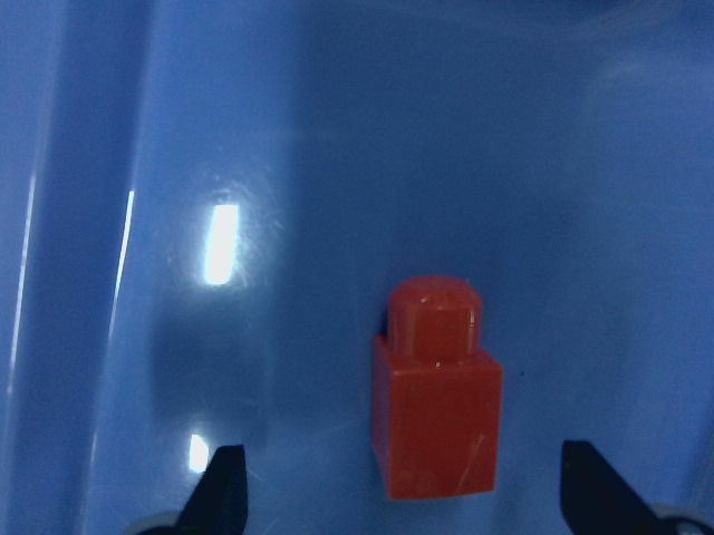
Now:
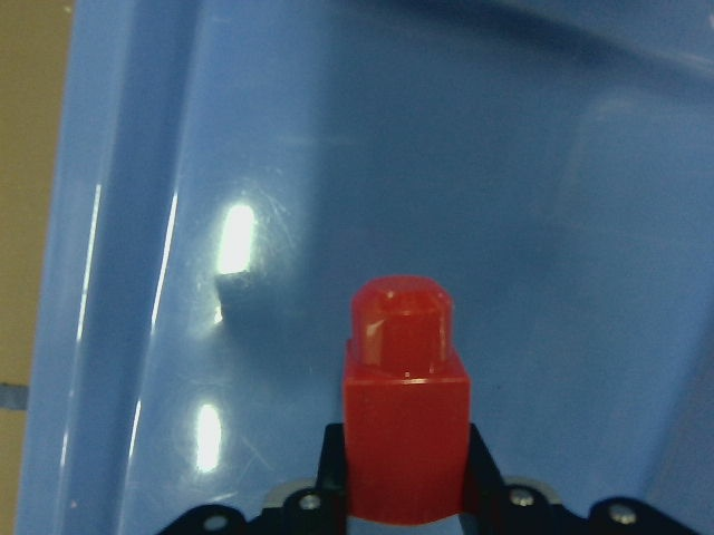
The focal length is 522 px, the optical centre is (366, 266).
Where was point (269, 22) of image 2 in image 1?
out of view
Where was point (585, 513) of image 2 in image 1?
hidden
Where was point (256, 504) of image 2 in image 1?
hidden
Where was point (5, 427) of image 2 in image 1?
out of view
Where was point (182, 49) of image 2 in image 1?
out of view
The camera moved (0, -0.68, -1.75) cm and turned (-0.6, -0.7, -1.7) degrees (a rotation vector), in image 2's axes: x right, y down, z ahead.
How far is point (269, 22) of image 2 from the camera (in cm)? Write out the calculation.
In image 1: out of view, so can't triangulate
Estimated depth: about 16.0 cm
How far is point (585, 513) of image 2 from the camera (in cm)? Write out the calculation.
In image 1: hidden, so can't triangulate
Estimated depth: about 22.6 cm
